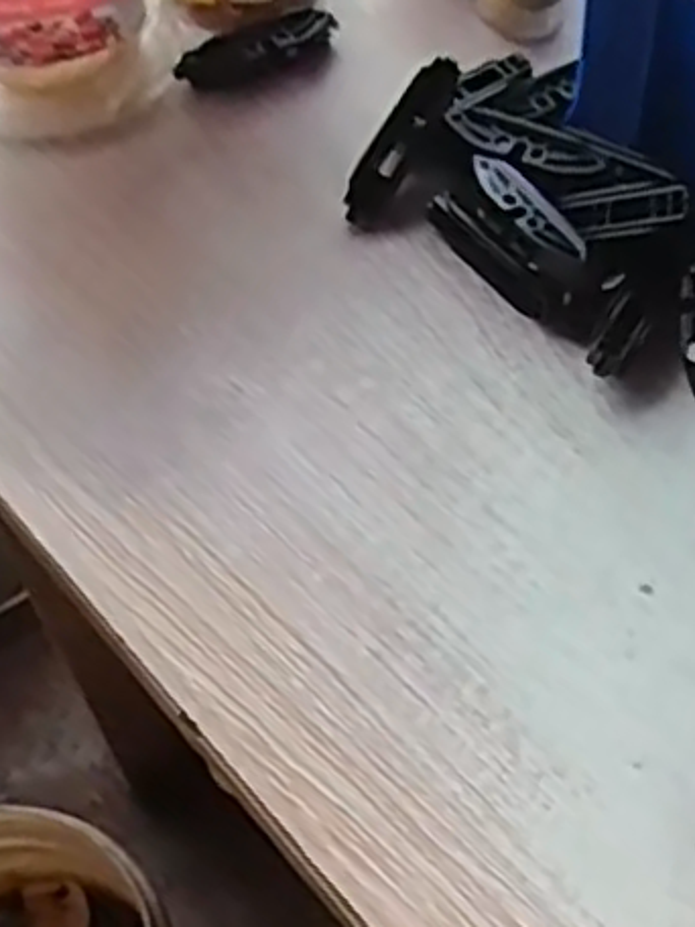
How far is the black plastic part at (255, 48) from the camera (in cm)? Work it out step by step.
Opposite edges: (175, 77), (337, 20)
Actual size ~ 8.1 cm
Size in the image = sqrt((337 - 175)**2 + (77 - 20)**2) = 172 px
Focal length ~ 1180 px
Depth = focal length * actual size / size in the image = 1180 * 8.1 / 172 = 55.6 cm
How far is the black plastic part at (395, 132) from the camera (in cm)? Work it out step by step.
Opposite edges: (450, 59), (348, 222)
Actual size ~ 8.3 cm
Size in the image = sqrt((450 - 348)**2 + (222 - 59)**2) = 192 px
Depth = focal length * actual size / size in the image = 1180 * 8.3 / 192 = 51.0 cm
